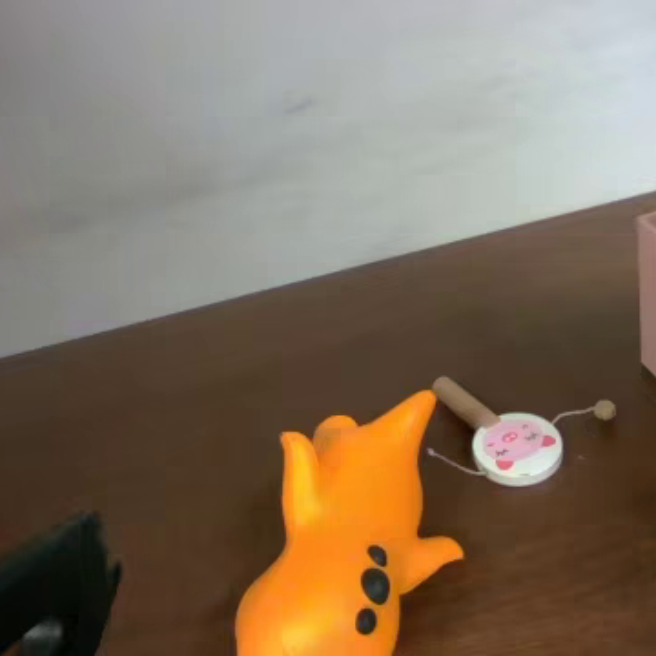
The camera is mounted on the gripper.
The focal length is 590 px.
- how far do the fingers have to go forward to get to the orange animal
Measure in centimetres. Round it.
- 8 cm
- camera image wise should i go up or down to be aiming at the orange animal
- down
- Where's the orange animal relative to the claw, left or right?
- left
